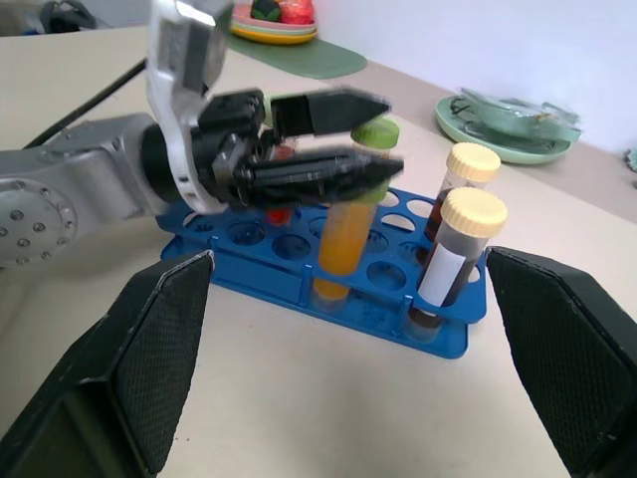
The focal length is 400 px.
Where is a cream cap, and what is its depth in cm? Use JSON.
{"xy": [476, 213], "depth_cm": 20.9}
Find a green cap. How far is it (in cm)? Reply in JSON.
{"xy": [379, 133], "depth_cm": 26.4}
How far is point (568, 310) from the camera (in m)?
0.07
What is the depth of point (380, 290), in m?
0.26
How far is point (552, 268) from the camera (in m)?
0.08
